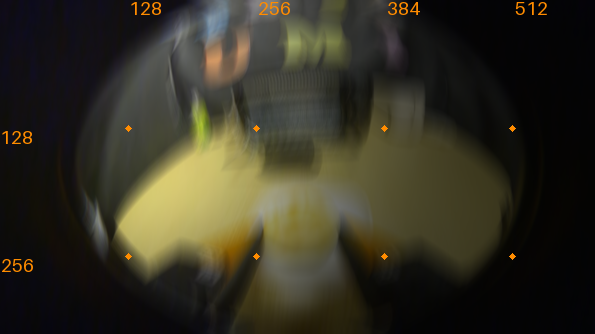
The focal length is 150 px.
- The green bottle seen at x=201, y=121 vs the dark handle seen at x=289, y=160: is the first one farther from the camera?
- Yes
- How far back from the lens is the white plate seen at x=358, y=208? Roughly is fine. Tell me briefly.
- The camera is 17 centimetres from the white plate seen at x=358, y=208.
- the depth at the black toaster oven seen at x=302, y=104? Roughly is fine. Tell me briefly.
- The depth is 52 centimetres.
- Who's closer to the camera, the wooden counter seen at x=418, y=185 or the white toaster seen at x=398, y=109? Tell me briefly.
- The nearer one is the wooden counter.
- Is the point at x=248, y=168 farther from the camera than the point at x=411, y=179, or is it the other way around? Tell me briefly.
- The farther one is the point at x=248, y=168.
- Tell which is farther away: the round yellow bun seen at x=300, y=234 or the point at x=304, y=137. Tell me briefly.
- The point at x=304, y=137 sits farther back.
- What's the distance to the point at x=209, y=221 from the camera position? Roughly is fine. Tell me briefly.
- It's 18 centimetres away.
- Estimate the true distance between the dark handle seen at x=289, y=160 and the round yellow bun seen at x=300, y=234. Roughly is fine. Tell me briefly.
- Straight line: 16 centimetres.
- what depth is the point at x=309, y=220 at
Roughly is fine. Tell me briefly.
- It's roughly 12 centimetres from the lens.
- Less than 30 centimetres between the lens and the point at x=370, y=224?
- Yes
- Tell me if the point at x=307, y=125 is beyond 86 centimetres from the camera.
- No
